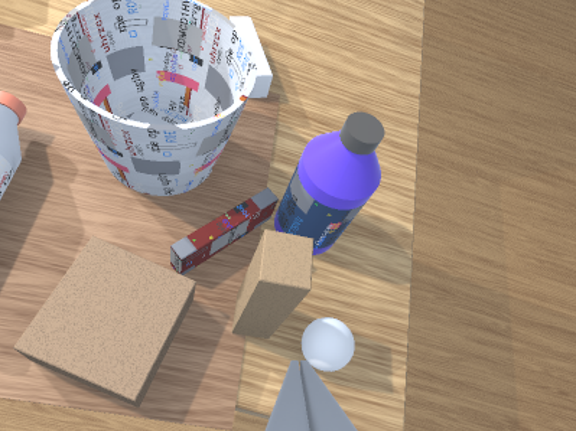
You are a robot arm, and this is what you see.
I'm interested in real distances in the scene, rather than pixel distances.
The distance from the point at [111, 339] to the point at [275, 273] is 131 mm.
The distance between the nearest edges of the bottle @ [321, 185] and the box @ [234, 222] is 5 mm.
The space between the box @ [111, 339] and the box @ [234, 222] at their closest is 14 mm.
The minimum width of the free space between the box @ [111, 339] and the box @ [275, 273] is 38 mm.
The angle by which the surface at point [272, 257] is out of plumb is 90°.
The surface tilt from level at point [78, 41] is 81°.
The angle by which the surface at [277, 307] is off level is 90°.
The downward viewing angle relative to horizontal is 56°.
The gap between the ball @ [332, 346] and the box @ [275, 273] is 26 mm.
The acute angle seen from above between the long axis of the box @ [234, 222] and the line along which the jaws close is 42°.
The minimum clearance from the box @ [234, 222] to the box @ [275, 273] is 43 mm.
